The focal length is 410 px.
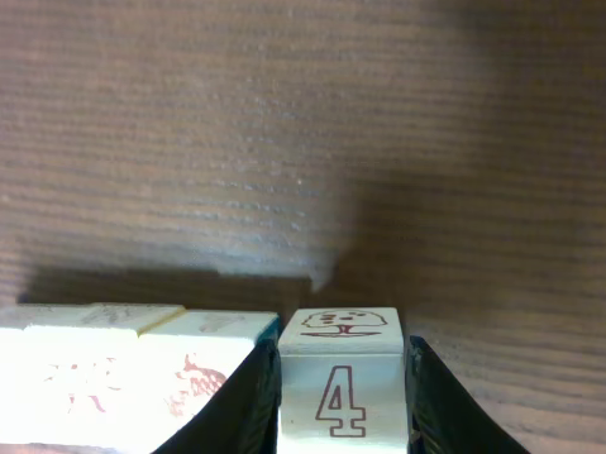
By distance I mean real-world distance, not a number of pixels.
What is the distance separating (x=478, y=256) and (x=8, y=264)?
154 millimetres

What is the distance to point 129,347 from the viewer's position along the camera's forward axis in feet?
0.347

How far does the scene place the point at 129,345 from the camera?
0.106 metres

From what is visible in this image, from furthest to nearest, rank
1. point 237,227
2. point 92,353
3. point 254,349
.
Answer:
point 237,227, point 92,353, point 254,349

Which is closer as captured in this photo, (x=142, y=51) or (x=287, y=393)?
(x=287, y=393)

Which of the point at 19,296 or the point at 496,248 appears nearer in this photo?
the point at 496,248

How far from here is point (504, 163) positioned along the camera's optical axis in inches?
4.71

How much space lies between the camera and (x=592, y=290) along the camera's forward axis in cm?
11.6

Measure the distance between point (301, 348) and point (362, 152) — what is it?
0.209ft

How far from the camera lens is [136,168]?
5.43 inches

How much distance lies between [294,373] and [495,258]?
0.233 feet

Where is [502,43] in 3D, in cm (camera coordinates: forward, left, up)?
(11.9, -6.1, 5.6)

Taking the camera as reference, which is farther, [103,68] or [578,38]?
[103,68]

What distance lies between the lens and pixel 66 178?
0.142 m

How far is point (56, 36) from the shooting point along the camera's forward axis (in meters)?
0.141

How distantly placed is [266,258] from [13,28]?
0.115m

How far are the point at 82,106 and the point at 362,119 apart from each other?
9.2 cm

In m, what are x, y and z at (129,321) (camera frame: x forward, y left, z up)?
(0.115, 0.047, -0.026)

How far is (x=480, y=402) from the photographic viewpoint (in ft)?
0.399

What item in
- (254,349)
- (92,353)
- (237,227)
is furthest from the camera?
(237,227)

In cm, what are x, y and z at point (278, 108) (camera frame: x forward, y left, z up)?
(13.0, 0.7, 3.7)

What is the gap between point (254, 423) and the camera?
0.070m

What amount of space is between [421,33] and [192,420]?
120mm
